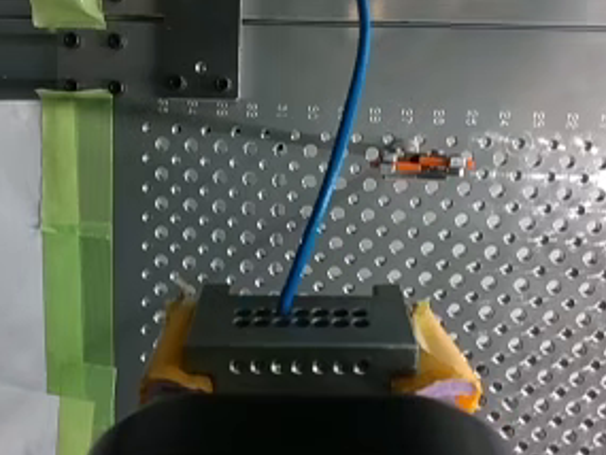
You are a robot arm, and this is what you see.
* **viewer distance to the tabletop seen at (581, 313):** 0.416 metres
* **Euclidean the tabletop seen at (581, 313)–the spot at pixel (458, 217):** 0.100 metres
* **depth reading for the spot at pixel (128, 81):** 0.424 metres
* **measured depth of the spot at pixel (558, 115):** 0.400 metres
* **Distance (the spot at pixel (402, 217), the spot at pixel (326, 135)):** 0.074 metres
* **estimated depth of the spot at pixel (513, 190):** 0.409 metres
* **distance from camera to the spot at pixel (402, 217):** 0.421 metres
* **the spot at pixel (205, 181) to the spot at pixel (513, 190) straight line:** 0.200 metres
